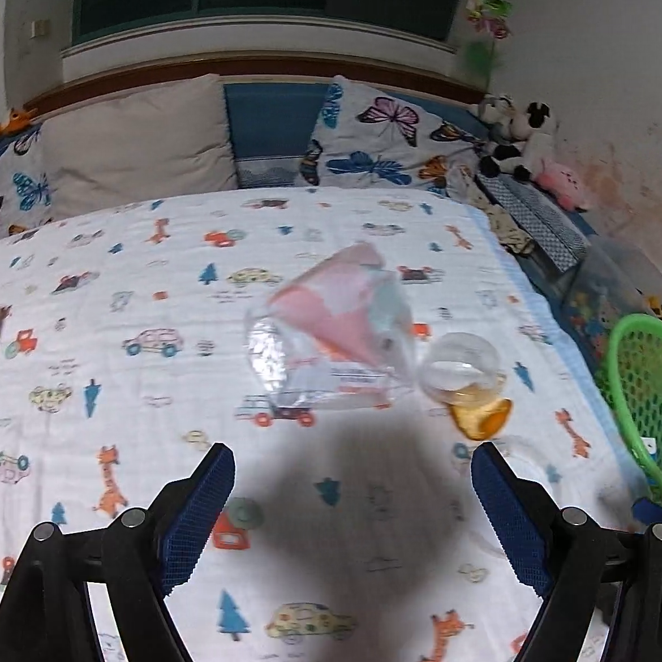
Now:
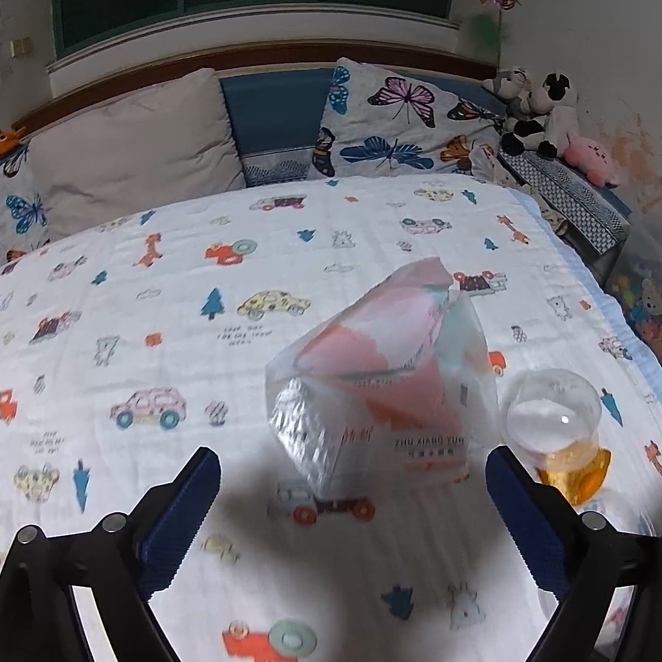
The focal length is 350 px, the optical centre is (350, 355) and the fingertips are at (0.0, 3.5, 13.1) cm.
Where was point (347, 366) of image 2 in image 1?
[302, 314]
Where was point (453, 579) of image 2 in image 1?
[372, 479]
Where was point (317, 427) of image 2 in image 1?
[278, 352]
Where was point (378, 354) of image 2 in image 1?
[325, 308]
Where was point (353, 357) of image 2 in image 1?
[307, 308]
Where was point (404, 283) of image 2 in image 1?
[347, 261]
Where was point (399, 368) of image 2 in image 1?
[340, 319]
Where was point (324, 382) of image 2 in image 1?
[285, 322]
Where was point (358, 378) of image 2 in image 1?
[310, 323]
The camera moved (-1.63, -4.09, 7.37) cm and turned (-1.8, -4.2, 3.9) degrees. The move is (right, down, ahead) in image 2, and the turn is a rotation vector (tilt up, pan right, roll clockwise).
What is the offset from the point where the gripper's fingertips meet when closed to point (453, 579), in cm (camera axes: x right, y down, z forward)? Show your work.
Match in image 1: (372, 479)
Lens distortion: too large to triangulate
Depth by eye ≈ 14.5 cm
Right of the camera ≈ 5.2 cm
Down from the camera ≈ 11.4 cm
From the fingertips = (right, down, depth) - fingertips = (5.2, 11.4, 14.5) - (0.0, 3.5, 13.1) = (5.2, 7.9, 1.4) cm
Would the fingertips close on that exact spot? no
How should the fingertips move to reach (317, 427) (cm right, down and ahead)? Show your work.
Match in image 1: (278, 352)
Lens distortion: small
With the camera's turn undone = (278, 352) rotated by (1.8, 4.2, -3.9) degrees = (304, 345)
Disparity in y = 345 - 427 = -82 px
Pixels from centre = 345 - 355 = -10 px
Depth = (focal length * move down - pixels from centre * move ahead) / disparity = (350 * (-4.09) - (-10) * 7.37) / (-82) = (-1431.5 - (-73.7)) / (-82) = -1357.8 / (-82) = 16.6 cm
Right of the camera = (x - centre x) * depth / focal length = (317 - 350) * 16.6 / 350 = -1.6 cm
Down from the camera = (y - centre y) * depth / focal length = (427 - 355) * 16.6 / 350 = 3.4 cm
From the fingertips = (right, down, depth) - fingertips = (-1.6, 3.4, 16.6) - (0.0, 3.5, 13.1) = (-1.6, -0.1, 3.5) cm
Would the fingertips close on that exact spot? no
